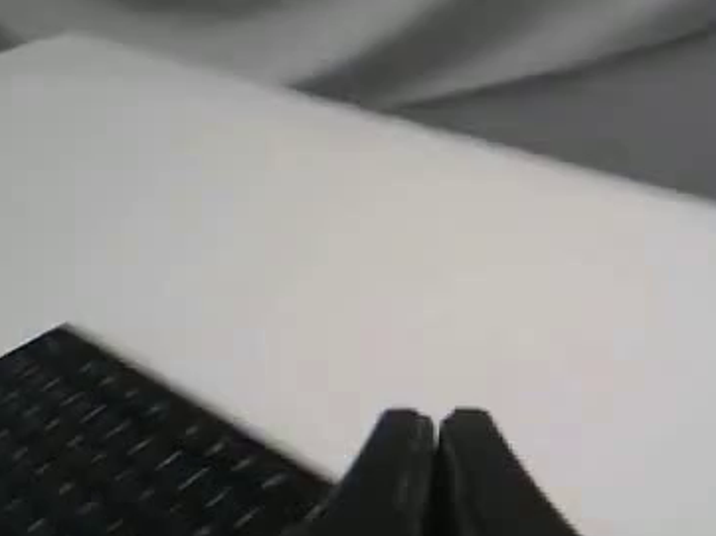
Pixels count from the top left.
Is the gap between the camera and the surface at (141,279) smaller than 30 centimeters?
Nope.
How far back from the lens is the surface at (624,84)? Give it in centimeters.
About 113.9 centimeters.
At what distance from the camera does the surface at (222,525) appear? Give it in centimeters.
About 41.3 centimeters.
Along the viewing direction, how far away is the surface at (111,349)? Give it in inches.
About 22.4 inches.
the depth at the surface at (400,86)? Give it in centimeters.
About 130.2 centimeters.
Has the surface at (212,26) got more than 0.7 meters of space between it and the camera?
Yep.
